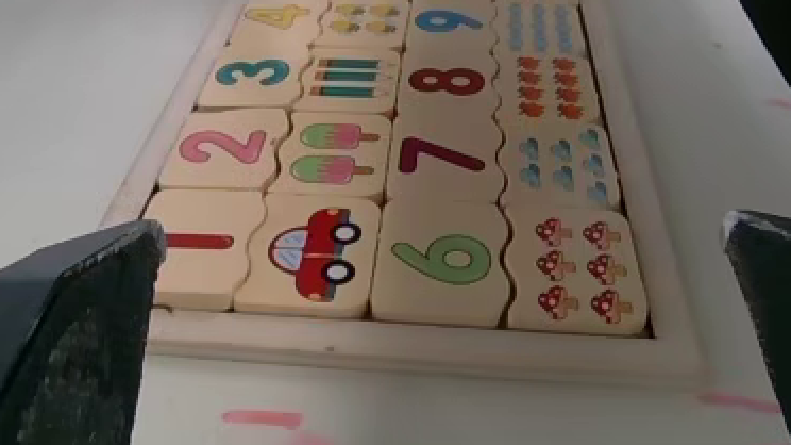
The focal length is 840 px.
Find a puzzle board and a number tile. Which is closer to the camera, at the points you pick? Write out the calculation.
Puzzle board: at (394, 169), depth: about 20.9 cm
Number tile: at (441, 275), depth: about 17.9 cm
Compare the depths: 17.9 < 20.9
Closer: number tile
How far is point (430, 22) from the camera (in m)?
0.273
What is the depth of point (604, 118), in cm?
23.2
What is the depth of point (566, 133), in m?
0.221
